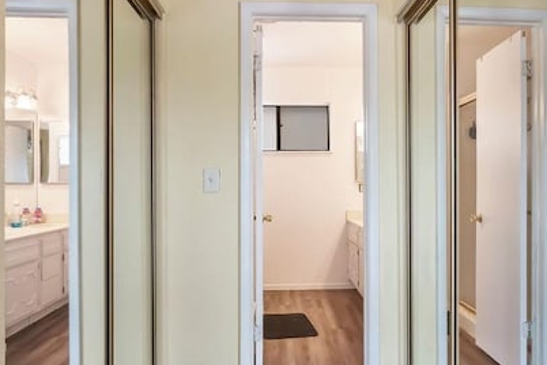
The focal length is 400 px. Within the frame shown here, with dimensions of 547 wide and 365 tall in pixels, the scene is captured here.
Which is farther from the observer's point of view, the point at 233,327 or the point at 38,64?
the point at 233,327

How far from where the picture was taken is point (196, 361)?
2097 millimetres

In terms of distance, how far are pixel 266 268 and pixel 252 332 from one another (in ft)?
7.49

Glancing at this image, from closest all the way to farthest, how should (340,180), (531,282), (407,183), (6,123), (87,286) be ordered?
(6,123)
(531,282)
(87,286)
(407,183)
(340,180)

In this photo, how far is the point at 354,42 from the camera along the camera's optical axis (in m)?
3.59

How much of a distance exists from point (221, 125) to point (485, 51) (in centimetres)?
128

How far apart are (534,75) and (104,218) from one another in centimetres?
139

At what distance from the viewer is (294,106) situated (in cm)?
438

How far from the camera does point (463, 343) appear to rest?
1.43 metres

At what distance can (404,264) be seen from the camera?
2.04 metres

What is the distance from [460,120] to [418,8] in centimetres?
71

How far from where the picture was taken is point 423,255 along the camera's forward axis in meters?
1.85

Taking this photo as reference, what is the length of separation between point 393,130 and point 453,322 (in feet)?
3.26

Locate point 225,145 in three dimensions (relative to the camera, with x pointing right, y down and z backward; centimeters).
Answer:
(-24, -19, -211)

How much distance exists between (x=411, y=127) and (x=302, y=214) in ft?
8.13

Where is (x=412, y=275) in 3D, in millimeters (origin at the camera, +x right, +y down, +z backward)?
(706, 470, -1971)

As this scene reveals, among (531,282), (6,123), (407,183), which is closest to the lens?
(6,123)

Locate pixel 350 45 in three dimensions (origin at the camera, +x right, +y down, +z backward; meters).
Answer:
(0.71, -1.25, -3.65)

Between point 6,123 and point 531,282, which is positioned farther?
point 531,282

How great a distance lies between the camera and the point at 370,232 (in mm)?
2078

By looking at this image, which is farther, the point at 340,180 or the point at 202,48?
the point at 340,180

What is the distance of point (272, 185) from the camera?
4375 millimetres

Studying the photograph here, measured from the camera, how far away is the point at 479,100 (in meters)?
1.32
